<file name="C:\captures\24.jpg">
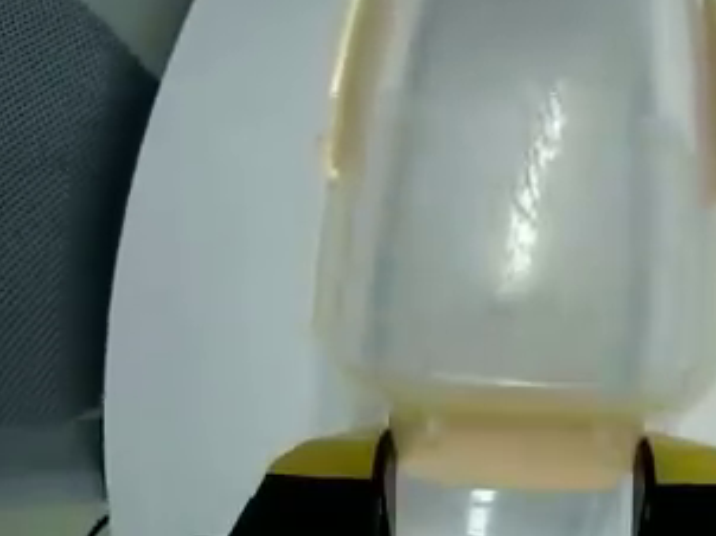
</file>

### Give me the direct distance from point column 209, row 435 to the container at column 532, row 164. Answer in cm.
19.0 cm

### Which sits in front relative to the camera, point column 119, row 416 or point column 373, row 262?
point column 373, row 262

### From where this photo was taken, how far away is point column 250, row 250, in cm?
23.0 cm

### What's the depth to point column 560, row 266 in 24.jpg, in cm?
16.4 cm

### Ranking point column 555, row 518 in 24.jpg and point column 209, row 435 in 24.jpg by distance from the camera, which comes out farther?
point column 209, row 435 in 24.jpg

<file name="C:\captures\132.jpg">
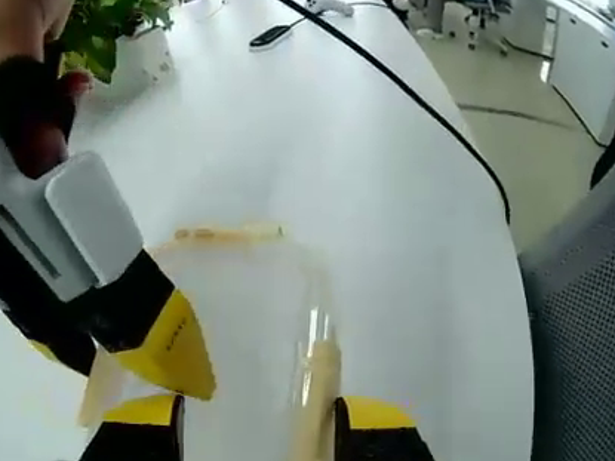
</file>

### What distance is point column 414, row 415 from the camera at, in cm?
16.1 cm

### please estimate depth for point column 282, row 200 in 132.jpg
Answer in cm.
27.6 cm

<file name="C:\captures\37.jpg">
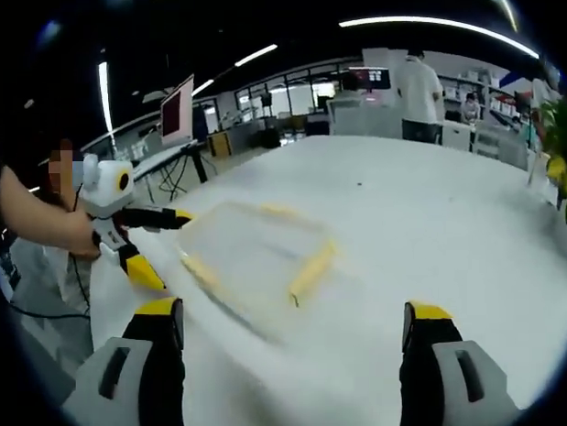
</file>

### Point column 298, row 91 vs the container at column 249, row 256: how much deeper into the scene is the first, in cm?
419.8 cm

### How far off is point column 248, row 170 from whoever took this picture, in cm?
66.2 cm

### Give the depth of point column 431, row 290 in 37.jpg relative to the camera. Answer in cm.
15.6 cm

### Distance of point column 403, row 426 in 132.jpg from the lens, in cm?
8.0 cm

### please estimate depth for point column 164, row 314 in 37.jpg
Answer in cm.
7.5 cm

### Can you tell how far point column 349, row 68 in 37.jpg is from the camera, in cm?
236.7 cm

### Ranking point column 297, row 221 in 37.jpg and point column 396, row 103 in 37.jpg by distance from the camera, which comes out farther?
point column 396, row 103 in 37.jpg

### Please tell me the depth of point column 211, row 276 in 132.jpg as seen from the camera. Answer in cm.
23.7 cm

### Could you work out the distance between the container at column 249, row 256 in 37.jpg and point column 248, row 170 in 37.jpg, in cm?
44.6 cm

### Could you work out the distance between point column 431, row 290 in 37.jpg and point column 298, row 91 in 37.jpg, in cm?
547.2 cm

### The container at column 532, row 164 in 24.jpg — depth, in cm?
17.2 cm

